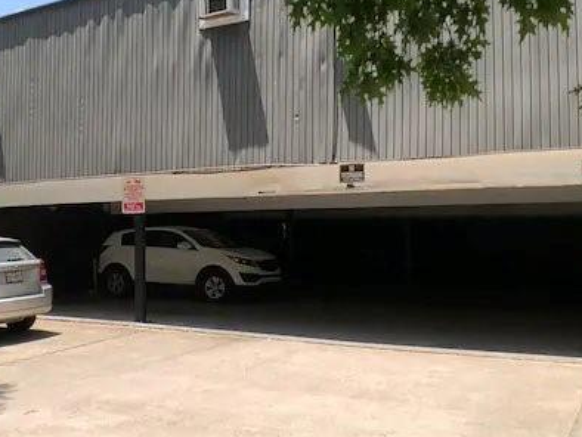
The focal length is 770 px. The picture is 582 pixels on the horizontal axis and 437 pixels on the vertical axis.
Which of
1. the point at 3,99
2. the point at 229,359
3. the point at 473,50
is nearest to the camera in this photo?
the point at 473,50

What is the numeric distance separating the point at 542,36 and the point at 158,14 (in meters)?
6.13

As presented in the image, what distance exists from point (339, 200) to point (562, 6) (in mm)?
9667

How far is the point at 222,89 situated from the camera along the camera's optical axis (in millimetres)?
12353

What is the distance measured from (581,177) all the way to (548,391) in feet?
9.62

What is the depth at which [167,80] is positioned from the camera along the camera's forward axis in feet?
42.1

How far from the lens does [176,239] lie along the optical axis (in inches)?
643

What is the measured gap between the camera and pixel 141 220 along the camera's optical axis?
13189mm

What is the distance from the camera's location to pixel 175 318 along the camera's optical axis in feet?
44.9

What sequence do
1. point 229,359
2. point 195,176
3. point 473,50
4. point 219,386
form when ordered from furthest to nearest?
point 195,176 > point 229,359 > point 219,386 > point 473,50

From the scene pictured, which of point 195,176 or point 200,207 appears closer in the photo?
point 195,176

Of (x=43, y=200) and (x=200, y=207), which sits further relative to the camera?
(x=200, y=207)

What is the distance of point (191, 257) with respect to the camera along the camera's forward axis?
16142 mm

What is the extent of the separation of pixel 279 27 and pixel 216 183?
2.58 meters

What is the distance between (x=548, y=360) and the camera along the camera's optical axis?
388 inches

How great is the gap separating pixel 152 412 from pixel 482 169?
5.60 m

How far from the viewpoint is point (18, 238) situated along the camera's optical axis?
1700 centimetres

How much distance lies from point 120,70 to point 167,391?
7.28 metres

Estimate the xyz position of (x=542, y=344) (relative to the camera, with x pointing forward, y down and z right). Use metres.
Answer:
(11.12, 1.75, 3.40)

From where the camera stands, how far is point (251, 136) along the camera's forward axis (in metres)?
12.1

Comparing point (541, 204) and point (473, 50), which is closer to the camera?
point (473, 50)

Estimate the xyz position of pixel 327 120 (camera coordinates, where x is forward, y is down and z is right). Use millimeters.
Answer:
(11534, -1447, 491)

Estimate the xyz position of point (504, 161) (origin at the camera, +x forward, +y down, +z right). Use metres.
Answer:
(10.31, -0.72, 2.67)
